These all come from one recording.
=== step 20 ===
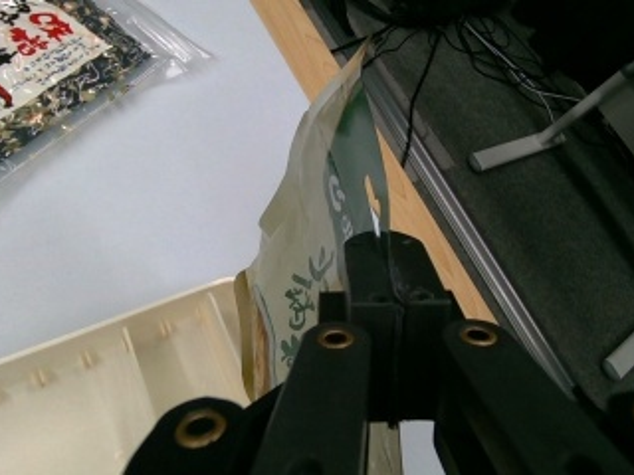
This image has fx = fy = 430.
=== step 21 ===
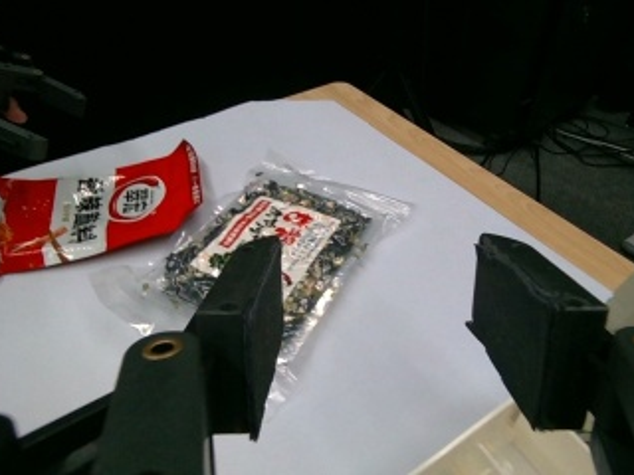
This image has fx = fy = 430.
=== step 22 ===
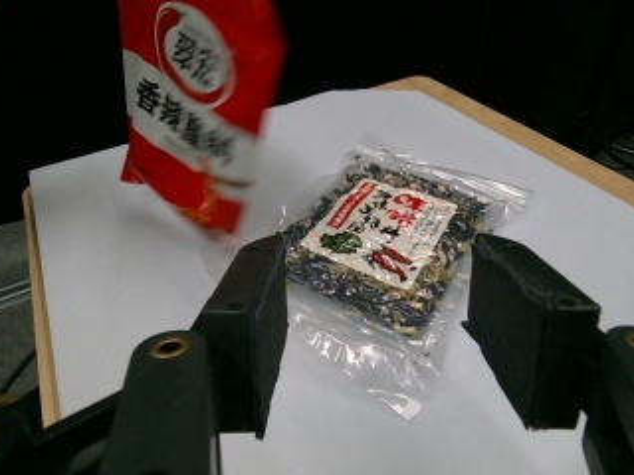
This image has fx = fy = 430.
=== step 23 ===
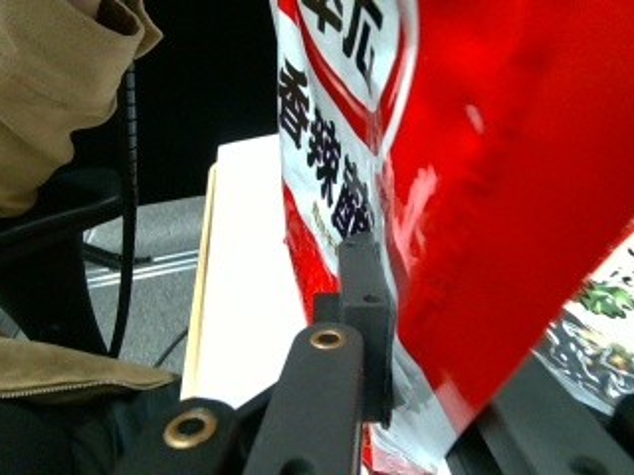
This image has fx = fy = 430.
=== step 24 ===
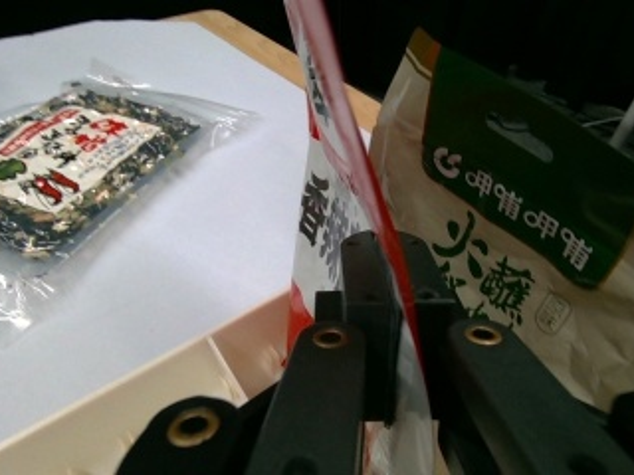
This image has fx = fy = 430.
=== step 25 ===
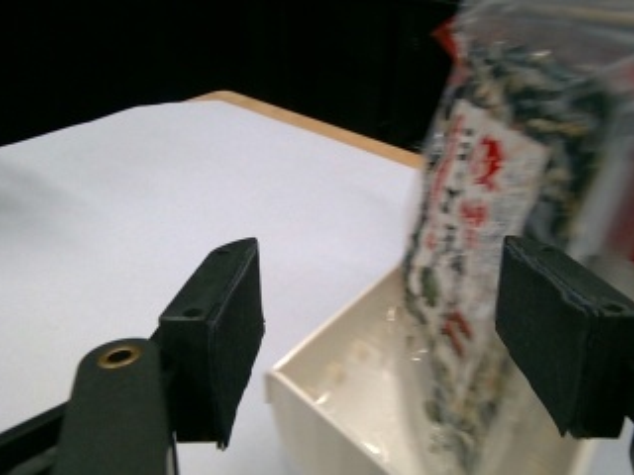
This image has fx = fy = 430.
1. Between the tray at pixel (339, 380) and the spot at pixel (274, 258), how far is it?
5.7 in
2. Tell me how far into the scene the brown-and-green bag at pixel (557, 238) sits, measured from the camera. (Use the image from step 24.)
4.8 in
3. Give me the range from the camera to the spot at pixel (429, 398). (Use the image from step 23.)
2.8 in
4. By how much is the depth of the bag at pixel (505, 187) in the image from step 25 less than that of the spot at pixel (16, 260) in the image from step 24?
3.8 in
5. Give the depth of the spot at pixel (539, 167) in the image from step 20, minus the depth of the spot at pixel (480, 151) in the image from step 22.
42.3 in
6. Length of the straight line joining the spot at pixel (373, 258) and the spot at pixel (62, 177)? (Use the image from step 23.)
16.3 in
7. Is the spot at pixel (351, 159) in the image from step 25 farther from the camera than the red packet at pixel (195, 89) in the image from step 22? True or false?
true
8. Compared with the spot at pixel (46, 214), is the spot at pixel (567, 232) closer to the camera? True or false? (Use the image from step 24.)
true
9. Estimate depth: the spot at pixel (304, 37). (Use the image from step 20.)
19.4 in
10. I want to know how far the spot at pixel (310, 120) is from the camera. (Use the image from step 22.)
22.3 in
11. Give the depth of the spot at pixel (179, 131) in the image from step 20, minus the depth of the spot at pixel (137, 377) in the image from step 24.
7.7 in
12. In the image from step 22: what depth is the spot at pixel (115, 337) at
12.8 in
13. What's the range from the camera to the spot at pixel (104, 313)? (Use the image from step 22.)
13.5 in
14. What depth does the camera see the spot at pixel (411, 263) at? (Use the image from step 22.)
13.5 in
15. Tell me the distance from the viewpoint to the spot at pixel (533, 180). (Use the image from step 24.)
4.8 in
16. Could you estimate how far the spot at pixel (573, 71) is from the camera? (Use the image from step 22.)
54.0 in
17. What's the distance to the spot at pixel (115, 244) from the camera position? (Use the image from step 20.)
12.9 in
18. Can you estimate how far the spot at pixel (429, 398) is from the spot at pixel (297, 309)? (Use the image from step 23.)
8.2 in
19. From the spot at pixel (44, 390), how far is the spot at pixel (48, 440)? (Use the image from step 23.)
1.8 in
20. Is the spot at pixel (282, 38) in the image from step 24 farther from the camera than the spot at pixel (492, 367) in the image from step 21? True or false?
true
